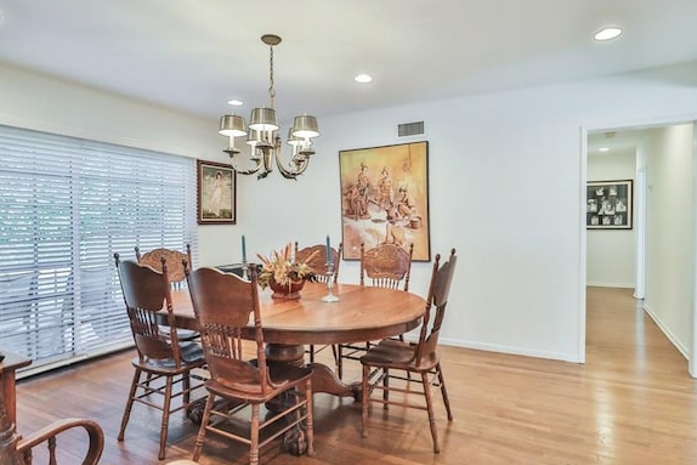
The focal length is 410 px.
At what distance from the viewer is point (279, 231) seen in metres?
5.37

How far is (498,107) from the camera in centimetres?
398

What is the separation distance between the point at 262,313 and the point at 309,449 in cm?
79

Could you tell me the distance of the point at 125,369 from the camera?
12.2 ft

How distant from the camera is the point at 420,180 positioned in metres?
4.35

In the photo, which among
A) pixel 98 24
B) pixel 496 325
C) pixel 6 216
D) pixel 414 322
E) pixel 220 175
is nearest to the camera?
pixel 414 322

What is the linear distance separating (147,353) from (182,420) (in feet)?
1.87

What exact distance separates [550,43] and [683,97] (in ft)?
4.51

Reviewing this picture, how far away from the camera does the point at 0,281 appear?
338cm

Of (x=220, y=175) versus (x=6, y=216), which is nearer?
(x=6, y=216)

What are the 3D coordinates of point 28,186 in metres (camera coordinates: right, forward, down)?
(-2.66, 3.55, -0.38)

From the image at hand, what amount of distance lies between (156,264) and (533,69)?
3.35 metres

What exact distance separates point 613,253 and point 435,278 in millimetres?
7361

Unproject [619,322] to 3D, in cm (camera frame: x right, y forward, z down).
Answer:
(346, 511, 114)

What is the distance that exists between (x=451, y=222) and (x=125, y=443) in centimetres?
326

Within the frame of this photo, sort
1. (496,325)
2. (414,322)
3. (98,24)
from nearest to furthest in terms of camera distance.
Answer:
(414,322)
(98,24)
(496,325)

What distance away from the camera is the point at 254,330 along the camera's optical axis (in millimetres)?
2012

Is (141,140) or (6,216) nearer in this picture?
(6,216)

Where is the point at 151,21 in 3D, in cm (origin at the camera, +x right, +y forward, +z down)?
(-121, 261, -130)

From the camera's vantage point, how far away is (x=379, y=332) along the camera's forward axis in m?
2.03

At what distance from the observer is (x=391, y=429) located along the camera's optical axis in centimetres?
253

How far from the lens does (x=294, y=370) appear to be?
229 cm
